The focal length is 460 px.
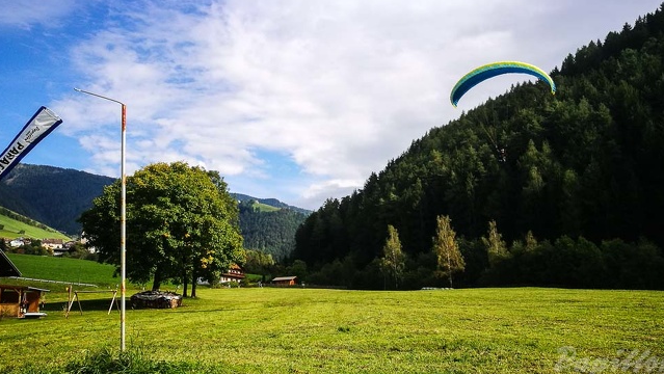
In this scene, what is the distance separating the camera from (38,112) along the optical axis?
1465 centimetres

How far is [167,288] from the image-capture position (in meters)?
81.2

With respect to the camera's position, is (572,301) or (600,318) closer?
(600,318)

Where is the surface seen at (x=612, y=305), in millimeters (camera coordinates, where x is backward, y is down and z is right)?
(-27734, 7349, 17306)

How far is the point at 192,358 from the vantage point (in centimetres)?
1583

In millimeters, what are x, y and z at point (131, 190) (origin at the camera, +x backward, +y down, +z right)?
(-44494, 313, -18497)

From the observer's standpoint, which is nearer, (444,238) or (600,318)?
(600,318)

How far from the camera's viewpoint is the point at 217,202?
49.8m

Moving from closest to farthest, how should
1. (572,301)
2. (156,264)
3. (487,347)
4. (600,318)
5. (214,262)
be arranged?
(487,347) → (600,318) → (572,301) → (156,264) → (214,262)

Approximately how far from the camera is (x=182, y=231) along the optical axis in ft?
143

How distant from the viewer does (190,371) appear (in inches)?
509

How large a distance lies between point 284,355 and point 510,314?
1611 centimetres

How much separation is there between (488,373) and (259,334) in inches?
507

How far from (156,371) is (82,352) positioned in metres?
7.18

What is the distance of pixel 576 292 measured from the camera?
41.8 meters

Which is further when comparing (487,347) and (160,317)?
(160,317)

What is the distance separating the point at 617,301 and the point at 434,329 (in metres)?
16.6

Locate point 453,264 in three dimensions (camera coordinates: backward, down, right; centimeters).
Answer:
(-7334, 1237, 1948)

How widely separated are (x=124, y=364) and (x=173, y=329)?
1303cm

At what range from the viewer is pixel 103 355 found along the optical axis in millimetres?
13355

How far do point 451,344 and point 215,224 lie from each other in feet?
108

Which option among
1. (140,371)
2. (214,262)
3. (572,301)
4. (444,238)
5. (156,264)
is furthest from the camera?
(444,238)

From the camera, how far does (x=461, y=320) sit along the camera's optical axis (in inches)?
979
